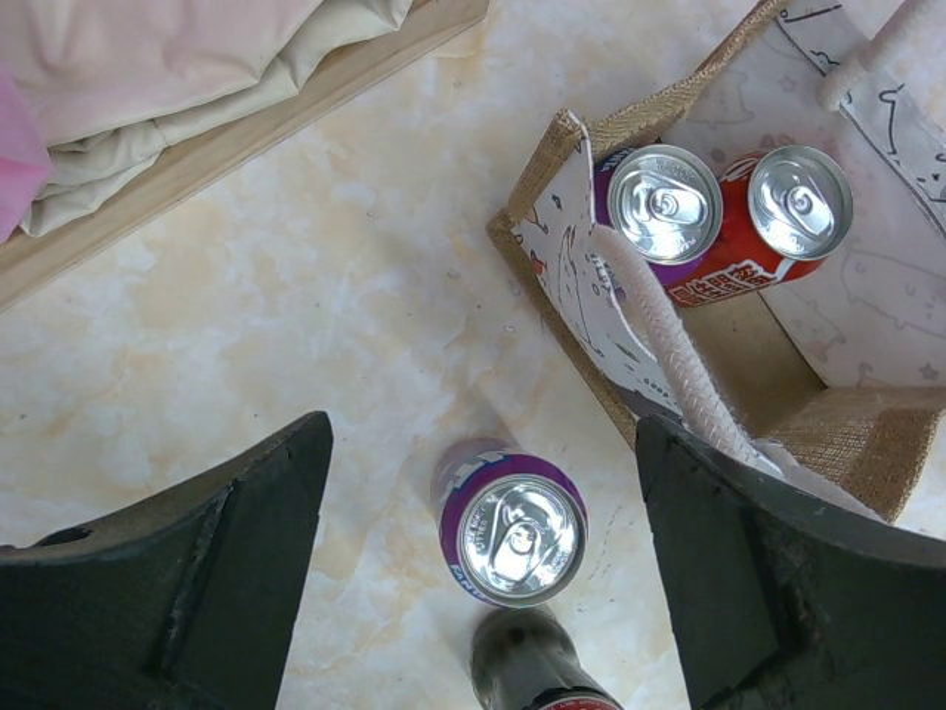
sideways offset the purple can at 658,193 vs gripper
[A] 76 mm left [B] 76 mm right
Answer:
[B] 76 mm right
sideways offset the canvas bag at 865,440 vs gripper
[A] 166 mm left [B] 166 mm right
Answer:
[B] 166 mm right
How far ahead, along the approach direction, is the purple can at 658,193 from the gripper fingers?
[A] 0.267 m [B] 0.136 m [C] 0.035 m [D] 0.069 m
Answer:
[B] 0.136 m
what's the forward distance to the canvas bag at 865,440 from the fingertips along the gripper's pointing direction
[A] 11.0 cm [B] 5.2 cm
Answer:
[B] 5.2 cm
